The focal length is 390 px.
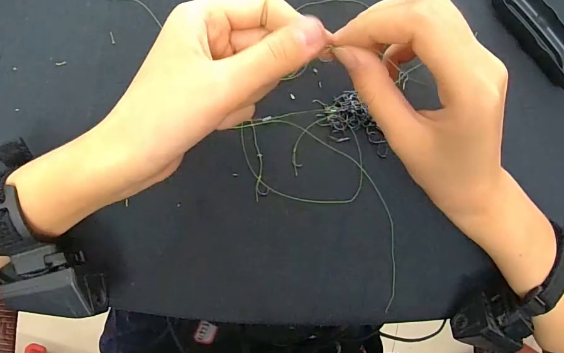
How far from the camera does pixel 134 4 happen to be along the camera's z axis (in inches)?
9.46

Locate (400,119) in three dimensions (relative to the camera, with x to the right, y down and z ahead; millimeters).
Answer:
(55, -25, 170)

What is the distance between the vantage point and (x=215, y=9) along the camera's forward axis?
16.3 centimetres

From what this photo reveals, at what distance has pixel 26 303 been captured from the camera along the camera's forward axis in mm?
177

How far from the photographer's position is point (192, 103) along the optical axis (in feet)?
0.477

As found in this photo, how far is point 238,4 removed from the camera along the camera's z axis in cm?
16.6

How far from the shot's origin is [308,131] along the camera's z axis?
9.67 inches

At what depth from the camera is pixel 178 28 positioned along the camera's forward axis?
0.516 feet

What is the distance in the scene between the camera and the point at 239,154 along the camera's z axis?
23.9cm

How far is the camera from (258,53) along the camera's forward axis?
5.98 inches
